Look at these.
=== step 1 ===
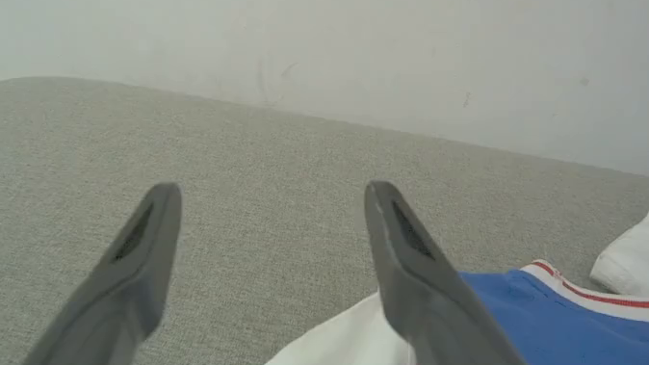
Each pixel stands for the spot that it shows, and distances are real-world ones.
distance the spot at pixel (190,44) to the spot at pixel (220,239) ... 0.39 metres
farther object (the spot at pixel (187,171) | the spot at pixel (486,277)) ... the spot at pixel (187,171)
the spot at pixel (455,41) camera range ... 0.56 metres
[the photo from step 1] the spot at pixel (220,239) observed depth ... 0.29 metres
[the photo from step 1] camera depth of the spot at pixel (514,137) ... 0.62 metres
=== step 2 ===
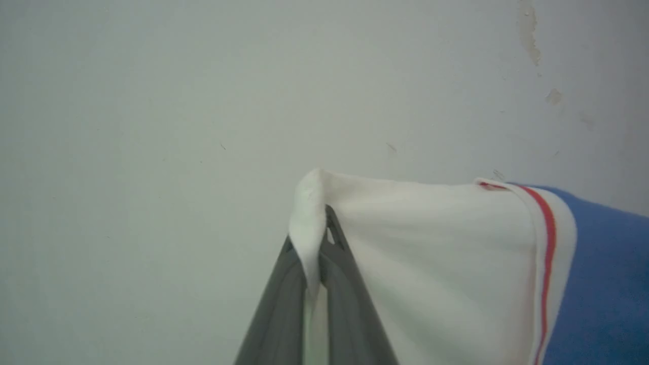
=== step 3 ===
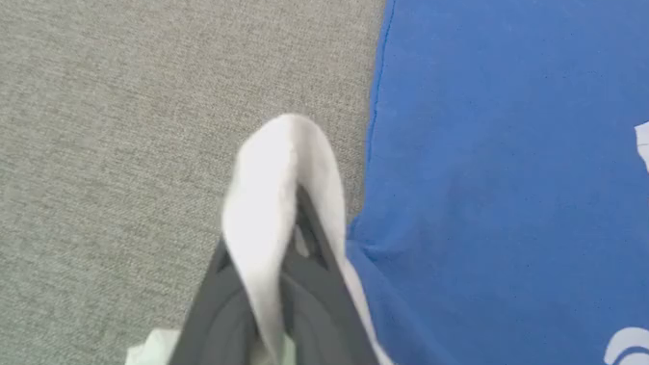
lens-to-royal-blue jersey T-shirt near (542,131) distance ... 0.20 metres
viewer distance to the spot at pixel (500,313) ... 0.16 metres
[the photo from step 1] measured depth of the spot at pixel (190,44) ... 0.59 metres
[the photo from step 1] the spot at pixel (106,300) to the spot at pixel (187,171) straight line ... 0.28 metres
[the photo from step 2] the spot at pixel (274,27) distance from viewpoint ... 0.36 metres
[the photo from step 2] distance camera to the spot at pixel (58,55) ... 0.35 metres
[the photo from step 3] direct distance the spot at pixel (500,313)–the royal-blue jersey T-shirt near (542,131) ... 0.08 metres
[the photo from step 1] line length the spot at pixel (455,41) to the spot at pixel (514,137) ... 0.15 metres
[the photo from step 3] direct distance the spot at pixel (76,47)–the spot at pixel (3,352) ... 0.11 metres
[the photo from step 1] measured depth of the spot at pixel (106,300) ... 0.07 metres
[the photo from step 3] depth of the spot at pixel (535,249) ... 0.17 metres
